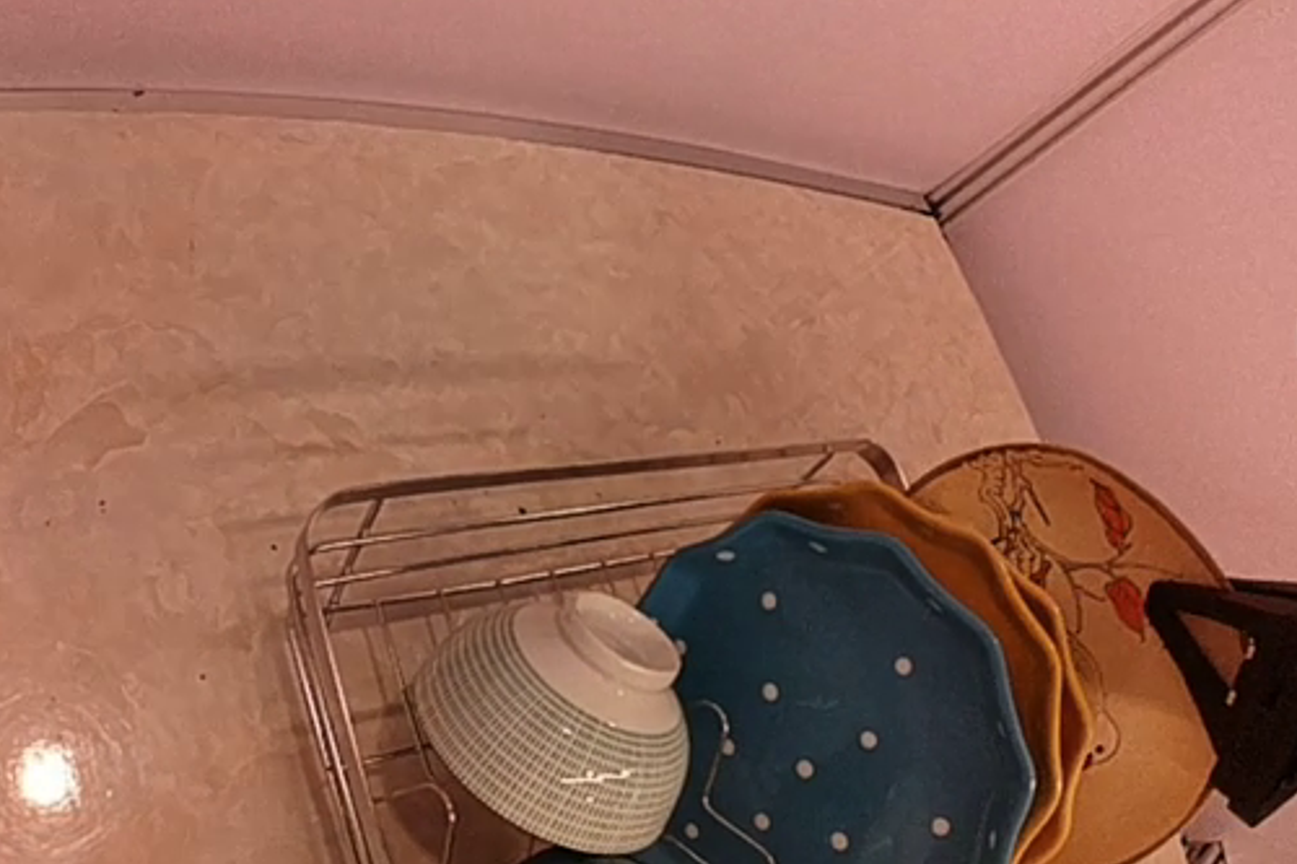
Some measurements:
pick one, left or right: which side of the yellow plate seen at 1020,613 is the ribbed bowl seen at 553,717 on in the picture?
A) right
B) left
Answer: B
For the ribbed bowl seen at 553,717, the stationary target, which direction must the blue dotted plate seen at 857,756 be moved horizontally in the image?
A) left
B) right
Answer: A
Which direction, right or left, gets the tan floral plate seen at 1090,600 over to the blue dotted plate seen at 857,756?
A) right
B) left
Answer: B
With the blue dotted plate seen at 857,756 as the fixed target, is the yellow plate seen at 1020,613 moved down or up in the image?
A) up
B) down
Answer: B
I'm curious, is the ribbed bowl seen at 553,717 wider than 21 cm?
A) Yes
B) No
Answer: B
